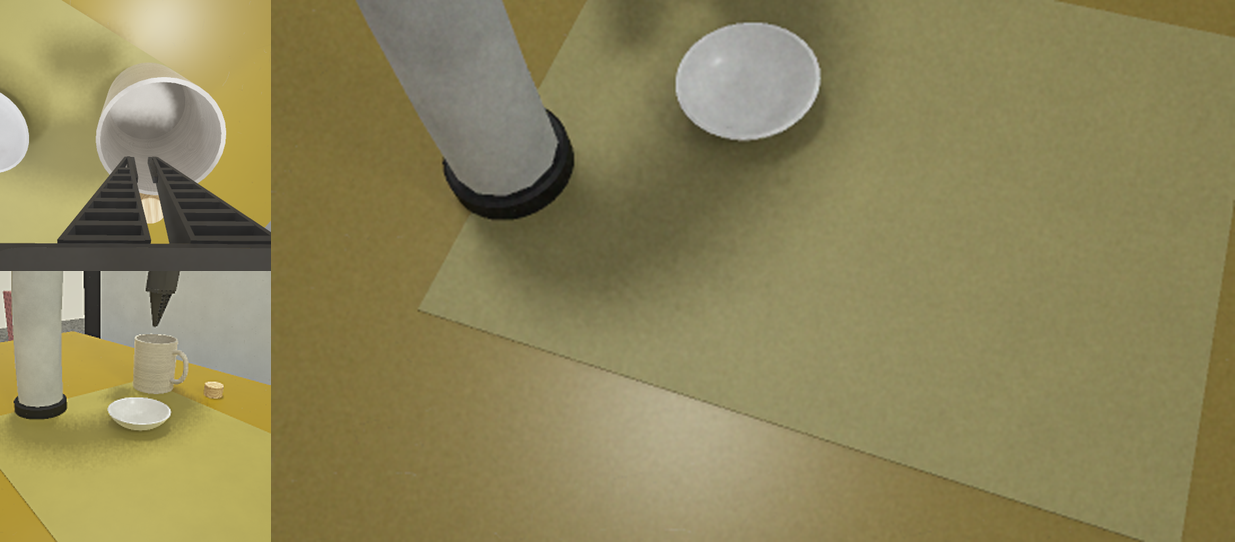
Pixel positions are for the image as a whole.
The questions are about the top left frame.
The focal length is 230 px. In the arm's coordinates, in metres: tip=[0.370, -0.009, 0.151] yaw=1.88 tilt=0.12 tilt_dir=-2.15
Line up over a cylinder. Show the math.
Cylinder: at (152, 208)
Going straight down, the gripper lands at: (133, 104)
Offset right in the picture ≈ 0.027 m
Offset up in the picture ≈ -0.121 m
Picture right, in the arm's axes = (cos(yaw), sin(yaw)) = (cos(1.88), sin(1.88)) = (-0.304, 0.953)
Picture up, in the arm's axes = (-sin(yaw), cos(yaw)) = (-0.953, -0.304)
Move = offset right * picture right + offset up * picture up = 0.027 * (-0.304, 0.953) + (-0.121) * (-0.953, -0.304) = (0.107, 0.063) m
New position = tip + move = (0.370, -0.009) + (0.107, 0.063) = (0.477, 0.054) m
Distance to move = sqrt(0.107^2 + 0.063^2) = 0.124 m
Lined up before moving (within 0.02 m)? 0.124 >= 0.02, so no
